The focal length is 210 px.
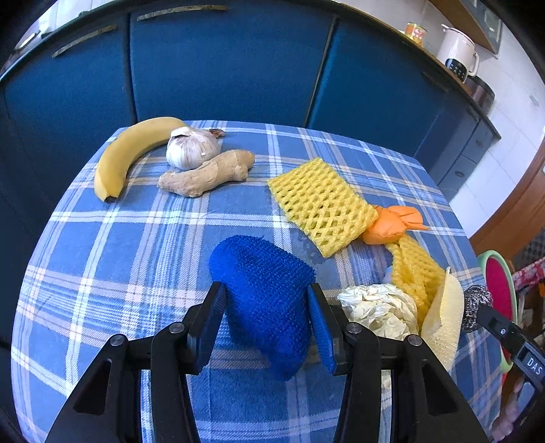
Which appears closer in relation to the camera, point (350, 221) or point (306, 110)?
point (350, 221)

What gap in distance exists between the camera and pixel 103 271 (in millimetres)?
121

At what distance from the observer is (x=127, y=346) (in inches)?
2.41

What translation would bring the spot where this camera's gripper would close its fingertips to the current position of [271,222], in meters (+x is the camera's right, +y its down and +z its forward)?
(0.003, -0.043, 0.040)

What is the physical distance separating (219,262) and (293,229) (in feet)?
0.237

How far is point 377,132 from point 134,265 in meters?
0.625

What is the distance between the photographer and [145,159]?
0.200 metres

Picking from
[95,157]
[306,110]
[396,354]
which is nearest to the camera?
[396,354]

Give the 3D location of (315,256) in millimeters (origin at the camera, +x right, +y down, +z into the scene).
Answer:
(37, 18, 157)

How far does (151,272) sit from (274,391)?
0.367 feet

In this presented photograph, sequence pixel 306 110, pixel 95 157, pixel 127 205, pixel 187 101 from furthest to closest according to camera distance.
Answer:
pixel 306 110 → pixel 187 101 → pixel 95 157 → pixel 127 205

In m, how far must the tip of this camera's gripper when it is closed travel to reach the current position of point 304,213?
0.063

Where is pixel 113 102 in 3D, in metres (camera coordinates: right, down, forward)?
(-0.301, -0.254, 0.264)

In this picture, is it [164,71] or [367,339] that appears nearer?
[367,339]

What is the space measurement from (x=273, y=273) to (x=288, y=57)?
1.331 feet

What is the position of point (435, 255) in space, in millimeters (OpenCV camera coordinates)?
(186, 24, 178)

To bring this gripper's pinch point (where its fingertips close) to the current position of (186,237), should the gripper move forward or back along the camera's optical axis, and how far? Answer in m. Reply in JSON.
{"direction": "forward", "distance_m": 0.020}

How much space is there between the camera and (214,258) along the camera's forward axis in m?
0.125

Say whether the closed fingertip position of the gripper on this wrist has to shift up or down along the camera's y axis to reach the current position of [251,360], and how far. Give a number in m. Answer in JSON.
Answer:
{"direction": "down", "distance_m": 0.040}

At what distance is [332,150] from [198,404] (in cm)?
29.9

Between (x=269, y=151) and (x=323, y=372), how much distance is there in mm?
222

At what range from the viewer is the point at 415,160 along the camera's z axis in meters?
0.323

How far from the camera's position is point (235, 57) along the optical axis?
0.919 feet

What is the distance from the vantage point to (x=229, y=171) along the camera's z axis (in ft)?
0.586

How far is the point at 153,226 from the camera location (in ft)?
0.498

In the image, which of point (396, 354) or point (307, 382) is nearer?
point (396, 354)

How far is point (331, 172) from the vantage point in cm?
16.4
